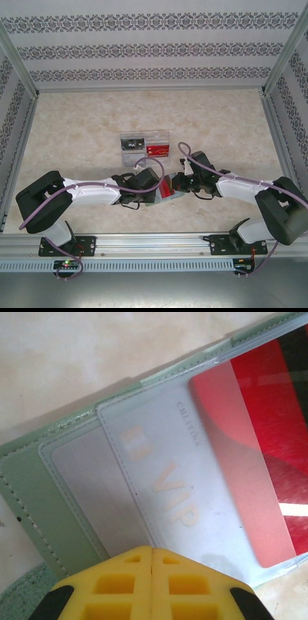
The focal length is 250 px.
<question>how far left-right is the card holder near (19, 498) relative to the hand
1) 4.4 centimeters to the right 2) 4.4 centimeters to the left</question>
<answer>2)</answer>
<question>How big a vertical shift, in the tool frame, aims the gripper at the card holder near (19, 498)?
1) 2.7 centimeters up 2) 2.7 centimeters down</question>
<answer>1)</answer>
